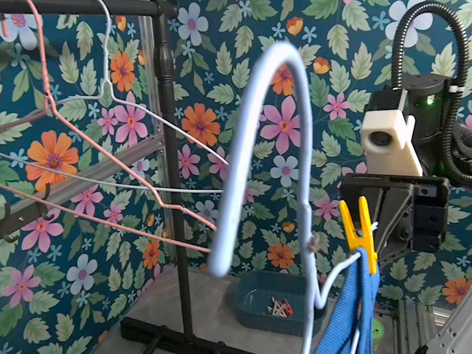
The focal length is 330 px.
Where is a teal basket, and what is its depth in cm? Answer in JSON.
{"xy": [262, 286], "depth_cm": 100.9}
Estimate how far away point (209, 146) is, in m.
1.002
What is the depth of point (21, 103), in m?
0.604
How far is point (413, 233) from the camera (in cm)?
33.8
